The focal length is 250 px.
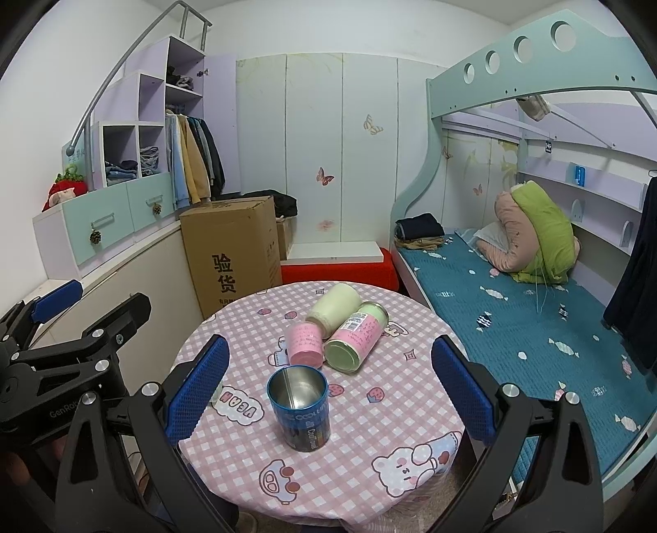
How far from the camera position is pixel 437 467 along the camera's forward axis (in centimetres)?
22.2

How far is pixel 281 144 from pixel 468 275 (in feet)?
4.822

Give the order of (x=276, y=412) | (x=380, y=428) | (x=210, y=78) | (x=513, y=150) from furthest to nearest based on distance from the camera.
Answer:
(x=513, y=150)
(x=210, y=78)
(x=380, y=428)
(x=276, y=412)

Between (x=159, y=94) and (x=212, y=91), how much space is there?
51.1 centimetres

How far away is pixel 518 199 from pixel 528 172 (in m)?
0.616

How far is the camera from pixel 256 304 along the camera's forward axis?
1.963 ft

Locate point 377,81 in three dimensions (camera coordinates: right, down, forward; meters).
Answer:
(0.341, -1.291, 1.402)

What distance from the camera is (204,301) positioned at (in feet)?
4.289

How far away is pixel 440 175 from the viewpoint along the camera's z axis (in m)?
1.665

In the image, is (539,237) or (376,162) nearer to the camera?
(539,237)

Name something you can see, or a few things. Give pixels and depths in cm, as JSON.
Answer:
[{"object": "green-and-pink can", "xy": [355, 338], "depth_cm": 38.8}, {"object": "tall cardboard box", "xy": [235, 251], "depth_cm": 116.7}, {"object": "pink cup", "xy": [304, 343], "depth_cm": 39.3}, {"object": "teal mattress", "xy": [533, 311], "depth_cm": 90.2}, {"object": "blue steel cup", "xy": [299, 409], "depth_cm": 22.2}, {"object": "pink checked cloth", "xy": [368, 409], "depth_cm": 32.7}]

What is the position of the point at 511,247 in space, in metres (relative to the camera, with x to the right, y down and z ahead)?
(1.072, -0.111, 1.206)

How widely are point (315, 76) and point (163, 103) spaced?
3.344 ft

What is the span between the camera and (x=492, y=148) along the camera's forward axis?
1.537 metres

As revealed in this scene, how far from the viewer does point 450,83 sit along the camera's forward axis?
1059 millimetres

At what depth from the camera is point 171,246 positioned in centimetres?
106.8

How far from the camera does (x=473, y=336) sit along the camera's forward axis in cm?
82.5
